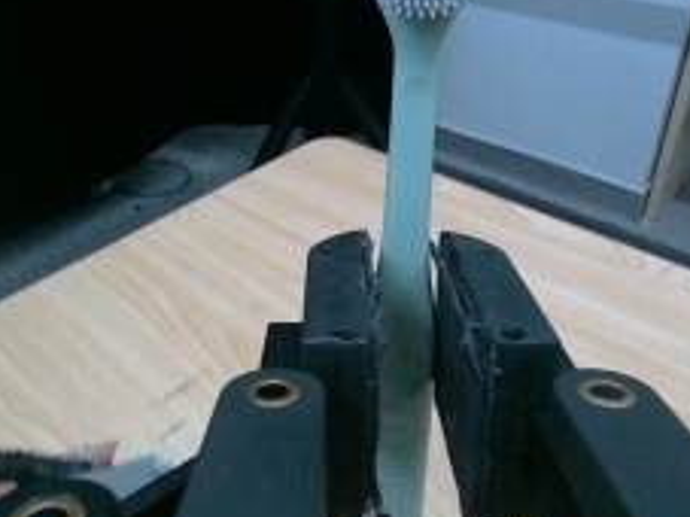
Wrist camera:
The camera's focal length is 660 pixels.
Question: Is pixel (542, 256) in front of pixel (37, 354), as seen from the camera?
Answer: no

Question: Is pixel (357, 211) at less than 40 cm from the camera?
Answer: no

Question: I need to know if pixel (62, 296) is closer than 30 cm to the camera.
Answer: no

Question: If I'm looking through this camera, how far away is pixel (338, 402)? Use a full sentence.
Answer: From the lens, pixel (338, 402) is about 7.9 cm away.

